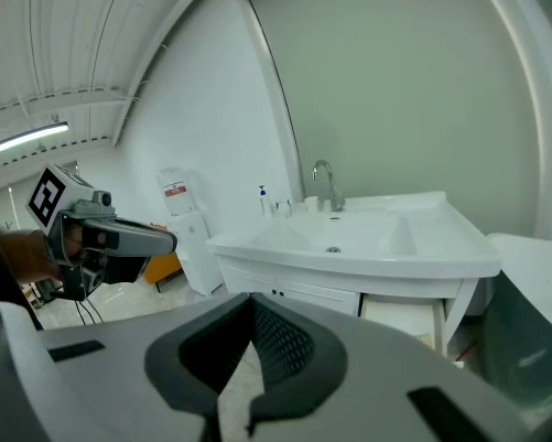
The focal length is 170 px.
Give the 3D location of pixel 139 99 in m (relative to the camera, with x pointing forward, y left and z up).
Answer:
(1.616, 1.984, 1.819)

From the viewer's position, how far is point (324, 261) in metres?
0.459

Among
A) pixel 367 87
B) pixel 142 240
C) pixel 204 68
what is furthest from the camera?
pixel 204 68

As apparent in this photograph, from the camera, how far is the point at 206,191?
141.6 centimetres

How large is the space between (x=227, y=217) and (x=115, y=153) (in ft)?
12.106

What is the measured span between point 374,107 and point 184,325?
1.100m

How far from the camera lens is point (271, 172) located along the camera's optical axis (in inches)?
39.94

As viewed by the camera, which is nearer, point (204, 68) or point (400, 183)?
point (400, 183)

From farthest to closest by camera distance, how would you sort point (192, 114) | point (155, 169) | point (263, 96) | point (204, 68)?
point (155, 169), point (192, 114), point (204, 68), point (263, 96)

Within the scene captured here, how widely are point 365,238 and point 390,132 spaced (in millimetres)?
580

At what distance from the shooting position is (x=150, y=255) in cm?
15.7

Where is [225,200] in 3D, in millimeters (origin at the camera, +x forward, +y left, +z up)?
(1320, 416, 173)

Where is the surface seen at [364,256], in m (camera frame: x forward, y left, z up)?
(0.408, -0.227, -0.091)

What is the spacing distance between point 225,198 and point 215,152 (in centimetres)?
38.6

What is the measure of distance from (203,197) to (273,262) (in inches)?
47.11

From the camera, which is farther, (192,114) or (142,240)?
(192,114)

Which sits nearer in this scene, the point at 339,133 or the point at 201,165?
the point at 339,133

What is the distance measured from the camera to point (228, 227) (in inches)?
55.82

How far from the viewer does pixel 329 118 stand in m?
0.871

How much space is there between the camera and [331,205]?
84.6cm

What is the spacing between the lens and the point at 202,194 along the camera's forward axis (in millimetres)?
1465

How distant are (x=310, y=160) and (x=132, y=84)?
2.530 m

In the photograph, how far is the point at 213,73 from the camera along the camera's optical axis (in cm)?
93.0
